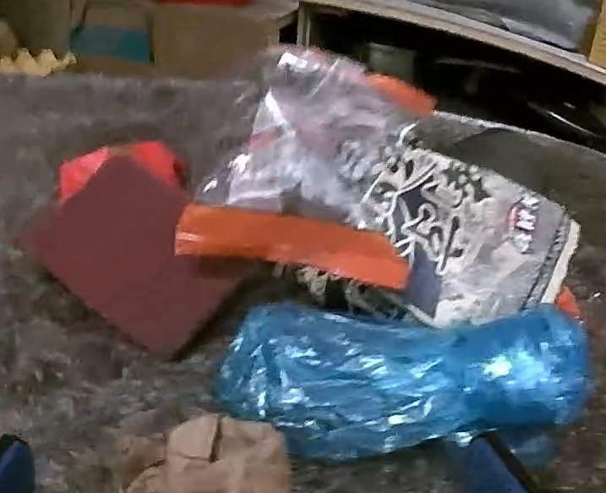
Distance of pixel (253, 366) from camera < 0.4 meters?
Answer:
Yes
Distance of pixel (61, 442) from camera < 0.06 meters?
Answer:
No
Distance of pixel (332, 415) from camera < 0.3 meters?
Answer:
Yes
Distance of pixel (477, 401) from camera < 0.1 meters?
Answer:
No
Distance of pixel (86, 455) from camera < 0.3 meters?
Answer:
Yes
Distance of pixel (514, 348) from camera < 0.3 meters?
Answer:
Yes
